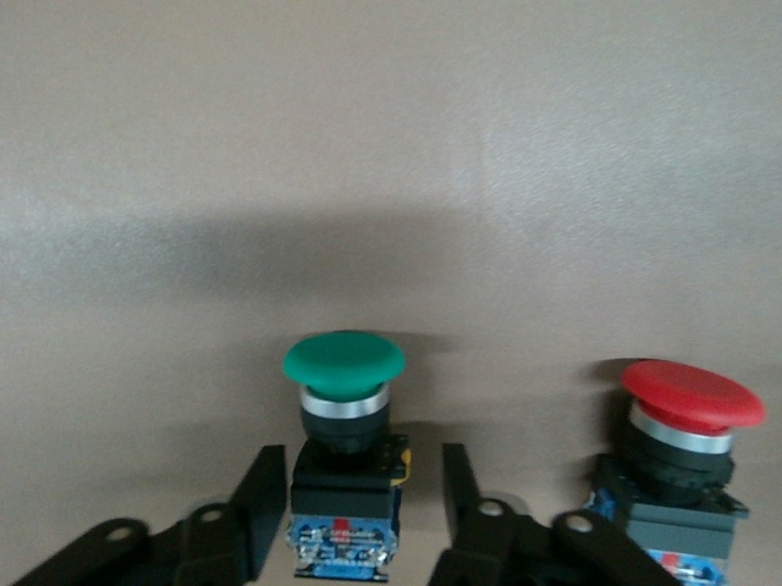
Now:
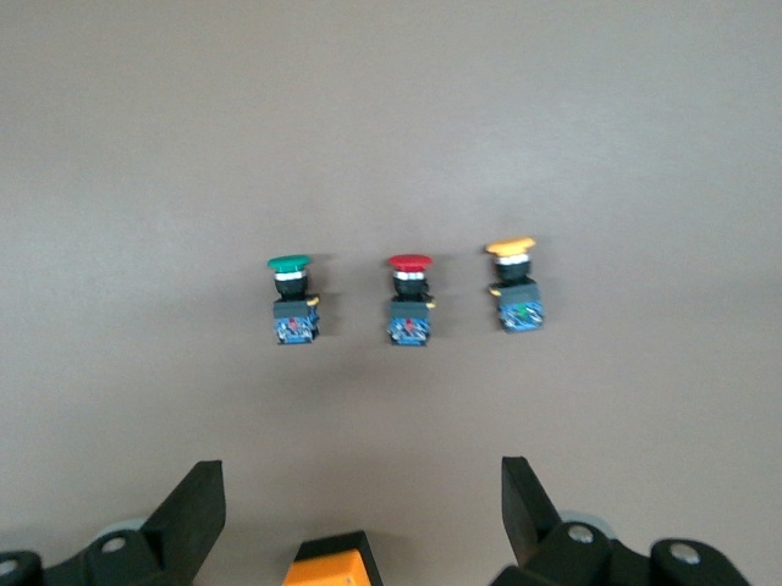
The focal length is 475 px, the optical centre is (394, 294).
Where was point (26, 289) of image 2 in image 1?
out of view
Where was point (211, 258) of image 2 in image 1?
[128, 315]
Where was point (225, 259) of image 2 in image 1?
[163, 322]
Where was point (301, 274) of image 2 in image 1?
[375, 402]
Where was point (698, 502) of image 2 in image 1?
out of view
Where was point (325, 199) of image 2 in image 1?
[451, 194]
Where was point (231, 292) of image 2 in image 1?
[173, 405]
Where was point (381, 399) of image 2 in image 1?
out of view
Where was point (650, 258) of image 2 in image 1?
out of view
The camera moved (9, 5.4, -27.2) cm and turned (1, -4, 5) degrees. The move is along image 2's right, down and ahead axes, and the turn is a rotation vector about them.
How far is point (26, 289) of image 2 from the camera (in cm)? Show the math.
Same point in image 1: out of view, so can't triangulate
Estimated depth ~ 47.8 cm
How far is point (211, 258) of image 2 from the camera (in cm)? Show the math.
Same point in image 1: (128, 315)
Lens distortion: small
Without the rotation = (128, 315) rotated by (-1, 4, -5) degrees = (173, 343)
Disparity in y = 343 - 258 = 85 px
Pixels from centre = 343 - 294 = 49 px
Depth = (focal length * move down - pixels from centre * move ahead) / disparity = (475 * 5.4 - 49 * (-27.2)) / 85 = (2565 - (-1332.8)) / 85 = 3897.8 / 85 = 45.9 cm
